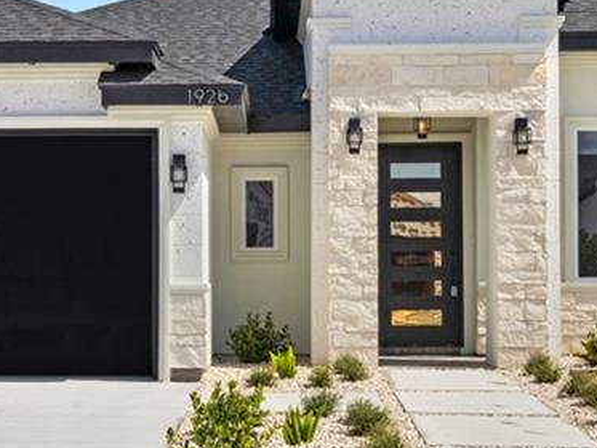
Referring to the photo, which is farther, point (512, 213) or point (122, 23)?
point (122, 23)

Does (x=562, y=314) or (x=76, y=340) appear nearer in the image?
(x=76, y=340)

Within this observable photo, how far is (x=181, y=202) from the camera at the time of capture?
449 inches

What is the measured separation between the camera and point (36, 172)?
11.6 meters

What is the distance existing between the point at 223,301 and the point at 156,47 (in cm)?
426

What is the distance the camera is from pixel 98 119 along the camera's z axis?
11352mm

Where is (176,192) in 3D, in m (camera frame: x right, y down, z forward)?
(-1.39, -0.36, 11.40)

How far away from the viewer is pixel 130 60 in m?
11.2

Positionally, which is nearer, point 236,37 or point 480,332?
point 480,332

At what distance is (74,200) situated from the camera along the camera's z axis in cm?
1166

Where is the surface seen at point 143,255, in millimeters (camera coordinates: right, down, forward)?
(-1830, 363, 11714)

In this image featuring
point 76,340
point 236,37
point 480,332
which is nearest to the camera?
point 76,340

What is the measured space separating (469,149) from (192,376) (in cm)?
539

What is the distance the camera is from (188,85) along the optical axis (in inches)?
438

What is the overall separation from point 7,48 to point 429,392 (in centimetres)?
596

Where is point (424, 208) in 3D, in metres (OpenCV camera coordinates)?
(1.76, -0.21, 14.57)

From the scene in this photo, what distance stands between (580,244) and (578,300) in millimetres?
786

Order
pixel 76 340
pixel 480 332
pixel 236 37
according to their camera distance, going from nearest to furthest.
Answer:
pixel 76 340 → pixel 480 332 → pixel 236 37

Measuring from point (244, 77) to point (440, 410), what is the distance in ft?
22.5

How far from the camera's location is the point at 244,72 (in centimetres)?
1527

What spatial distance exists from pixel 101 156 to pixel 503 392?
5.24 meters

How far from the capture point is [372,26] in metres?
13.0

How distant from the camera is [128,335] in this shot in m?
11.7
